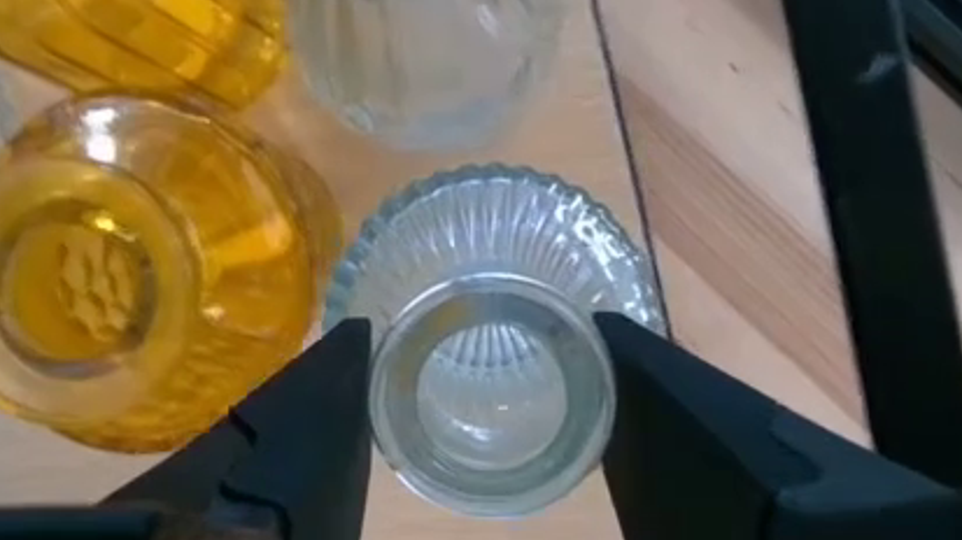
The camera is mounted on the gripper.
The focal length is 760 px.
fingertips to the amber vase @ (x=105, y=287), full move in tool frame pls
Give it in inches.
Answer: 2.4 left; 0.0 up; 0.7 forward
